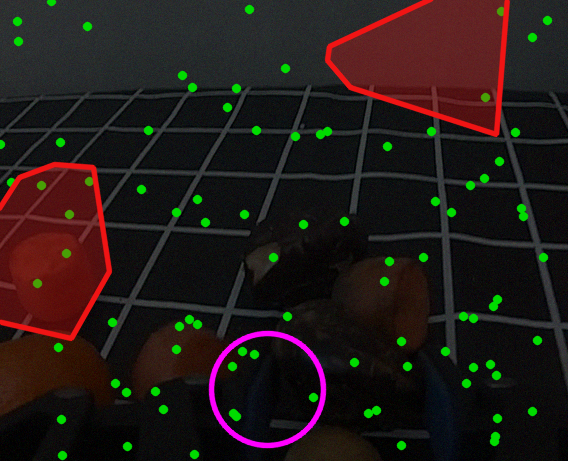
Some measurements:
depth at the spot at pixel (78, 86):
17.4 inches
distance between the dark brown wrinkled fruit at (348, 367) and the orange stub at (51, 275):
5.2 inches
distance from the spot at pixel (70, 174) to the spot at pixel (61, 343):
6.7 inches
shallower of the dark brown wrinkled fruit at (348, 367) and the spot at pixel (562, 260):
the dark brown wrinkled fruit at (348, 367)
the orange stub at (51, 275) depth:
7.9 inches
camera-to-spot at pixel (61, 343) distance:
6.0 inches
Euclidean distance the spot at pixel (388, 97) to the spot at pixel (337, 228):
7.2 inches
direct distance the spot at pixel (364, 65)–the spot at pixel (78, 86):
8.8 inches
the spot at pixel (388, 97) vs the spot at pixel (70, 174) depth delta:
1.9 inches
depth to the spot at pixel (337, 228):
7.6 inches
